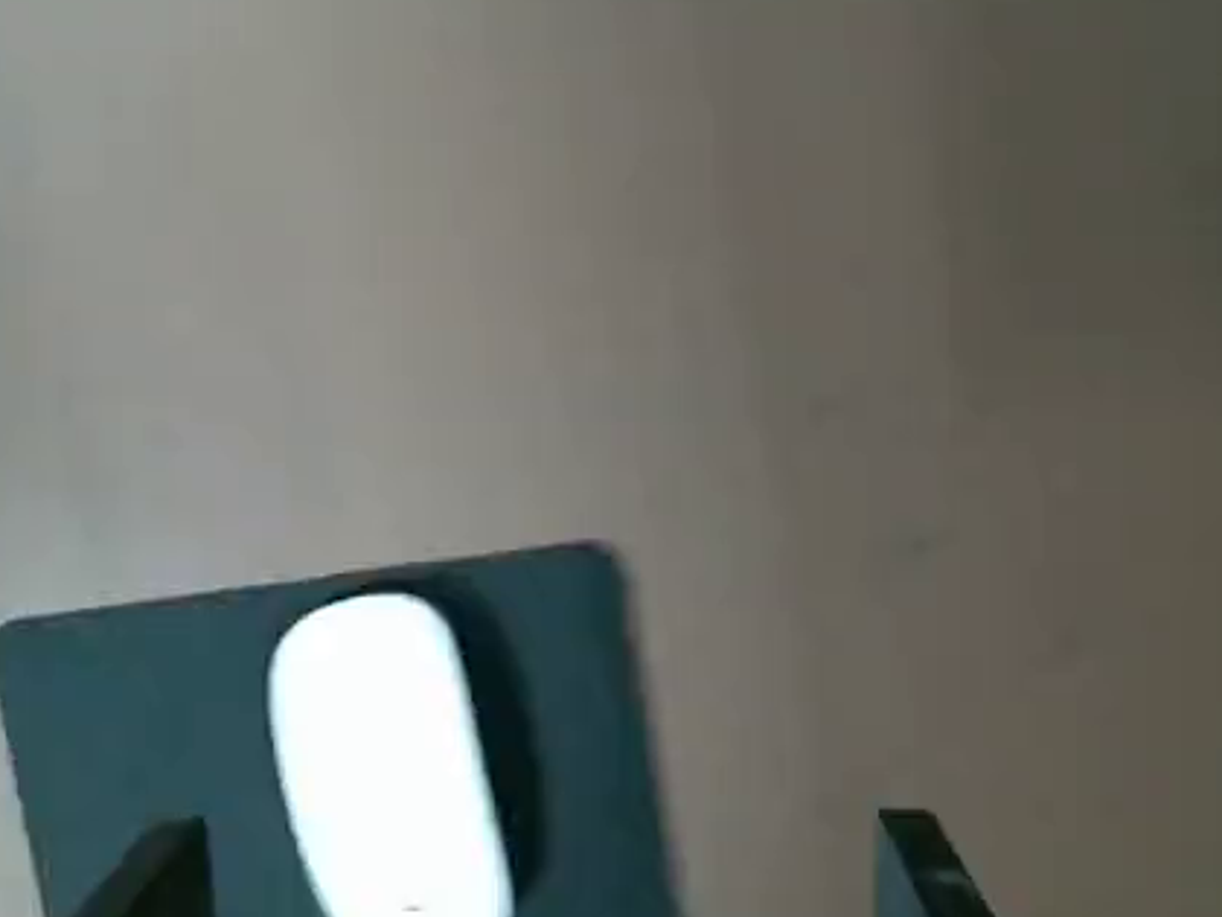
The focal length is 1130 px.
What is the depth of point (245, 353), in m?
0.34
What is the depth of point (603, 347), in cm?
33.2
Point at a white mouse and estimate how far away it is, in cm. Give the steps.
Position in the image: (382, 769)
Endpoints: (285, 801), (480, 756)
Size in the image = sqrt((480 - 285)**2 + (801 - 756)**2) = 200 px
True size ~ 6.2 cm
Depth = focal length * true size / size in the image = 1130 * 6.2 / 200 = 35.0 cm
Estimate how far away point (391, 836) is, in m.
0.34
